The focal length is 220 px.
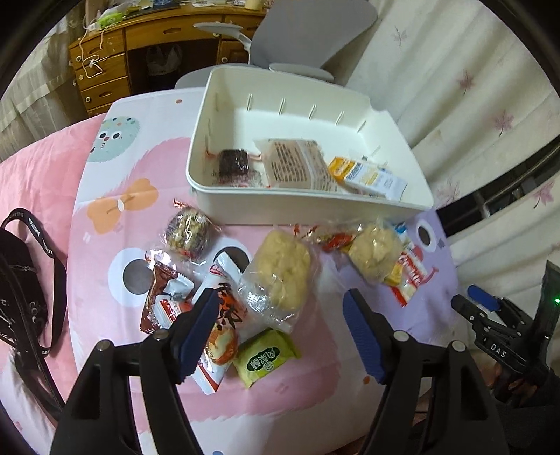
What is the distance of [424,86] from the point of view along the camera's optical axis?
0.337m

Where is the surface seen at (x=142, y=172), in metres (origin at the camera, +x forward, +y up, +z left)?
(0.249, 0.091, 0.191)

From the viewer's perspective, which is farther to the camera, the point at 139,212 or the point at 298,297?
the point at 139,212

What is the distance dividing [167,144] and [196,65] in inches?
53.24

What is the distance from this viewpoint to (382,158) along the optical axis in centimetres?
34.7

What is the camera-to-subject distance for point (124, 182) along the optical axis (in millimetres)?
236

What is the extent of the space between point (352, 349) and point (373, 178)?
230 millimetres

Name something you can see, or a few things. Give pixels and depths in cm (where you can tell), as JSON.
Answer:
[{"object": "grey chair", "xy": [308, 32]}, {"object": "dark brownie pack", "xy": [234, 162], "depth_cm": 26.6}, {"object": "puffed rice cake", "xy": [282, 269], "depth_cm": 20.8}, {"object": "green pack", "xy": [265, 357], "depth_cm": 19.5}, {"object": "white bin", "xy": [315, 202], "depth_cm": 21.0}, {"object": "wooden desk", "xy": [140, 42]}]

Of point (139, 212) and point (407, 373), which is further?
point (139, 212)

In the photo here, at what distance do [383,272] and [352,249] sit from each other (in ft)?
0.157

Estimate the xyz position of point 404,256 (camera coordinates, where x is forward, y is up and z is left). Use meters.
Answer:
(0.287, -0.029, -0.191)

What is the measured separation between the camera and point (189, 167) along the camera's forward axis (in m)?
0.171

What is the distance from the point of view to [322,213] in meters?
0.238

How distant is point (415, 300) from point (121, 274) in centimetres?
41.4

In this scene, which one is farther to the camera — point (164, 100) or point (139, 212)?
point (164, 100)

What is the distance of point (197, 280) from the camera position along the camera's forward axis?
221 millimetres

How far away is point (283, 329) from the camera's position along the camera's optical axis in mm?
195

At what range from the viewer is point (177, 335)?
7.2 cm
